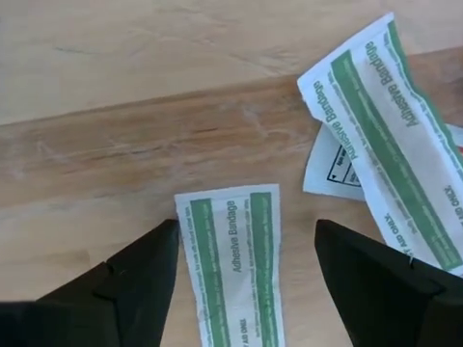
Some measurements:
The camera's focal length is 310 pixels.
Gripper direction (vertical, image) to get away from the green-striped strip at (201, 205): down.
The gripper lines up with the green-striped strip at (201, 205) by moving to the left.
